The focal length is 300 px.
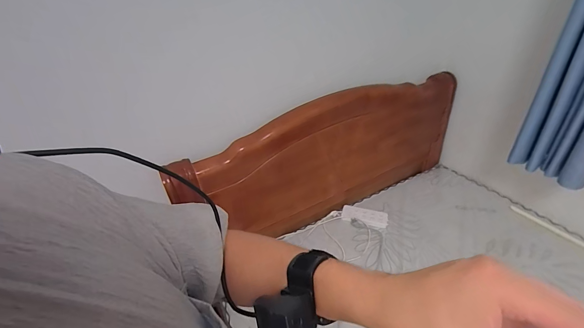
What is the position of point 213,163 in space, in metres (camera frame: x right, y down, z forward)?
(-0.280, -0.003, 1.067)

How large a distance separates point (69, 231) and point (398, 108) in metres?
1.35

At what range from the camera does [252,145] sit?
1.09m

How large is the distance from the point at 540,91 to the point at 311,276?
1.22 metres

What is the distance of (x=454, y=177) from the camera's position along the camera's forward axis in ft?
5.41

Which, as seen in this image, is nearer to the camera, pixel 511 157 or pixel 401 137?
pixel 511 157

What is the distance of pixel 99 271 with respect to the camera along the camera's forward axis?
0.20m

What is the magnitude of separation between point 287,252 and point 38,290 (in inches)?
8.79

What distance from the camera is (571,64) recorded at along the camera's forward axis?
0.98m

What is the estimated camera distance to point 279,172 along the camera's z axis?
1.18m

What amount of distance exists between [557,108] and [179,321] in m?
1.35

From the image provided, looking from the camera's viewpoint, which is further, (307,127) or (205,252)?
(307,127)

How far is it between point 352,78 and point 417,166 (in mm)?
815

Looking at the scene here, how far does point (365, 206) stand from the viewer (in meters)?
1.57

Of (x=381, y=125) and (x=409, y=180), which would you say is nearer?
(x=381, y=125)

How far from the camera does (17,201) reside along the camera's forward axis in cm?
19.1

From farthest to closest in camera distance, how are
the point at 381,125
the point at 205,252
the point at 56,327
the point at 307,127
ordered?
the point at 381,125 → the point at 307,127 → the point at 205,252 → the point at 56,327

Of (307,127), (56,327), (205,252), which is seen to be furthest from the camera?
(307,127)

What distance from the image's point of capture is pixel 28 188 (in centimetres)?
20.3

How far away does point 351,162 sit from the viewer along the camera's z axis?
4.405 feet

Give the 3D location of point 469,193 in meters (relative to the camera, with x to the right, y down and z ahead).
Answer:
(0.924, 0.154, 1.569)

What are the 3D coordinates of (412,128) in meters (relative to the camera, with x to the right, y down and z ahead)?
(0.596, -0.176, 1.493)

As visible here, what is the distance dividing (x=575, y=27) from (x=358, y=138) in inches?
29.97
